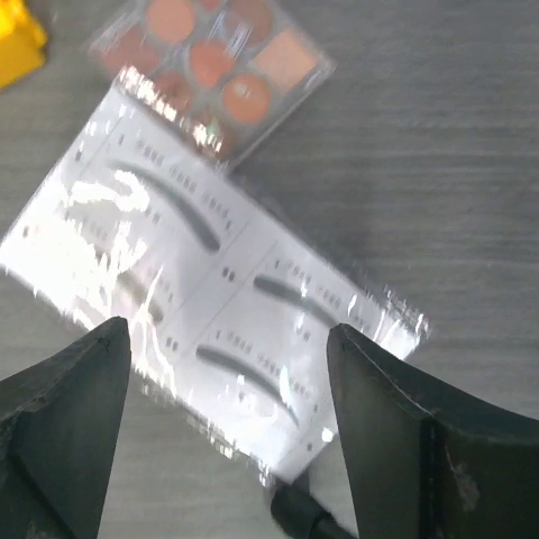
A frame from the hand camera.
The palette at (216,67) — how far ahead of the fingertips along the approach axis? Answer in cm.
9.8 cm

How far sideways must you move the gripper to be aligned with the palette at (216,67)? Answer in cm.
0.5 cm to the left

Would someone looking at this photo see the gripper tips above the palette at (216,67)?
no

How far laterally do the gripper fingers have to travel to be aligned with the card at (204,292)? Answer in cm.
0.9 cm to the left

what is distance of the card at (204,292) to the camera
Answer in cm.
19.2 cm

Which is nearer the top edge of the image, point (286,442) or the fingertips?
the fingertips

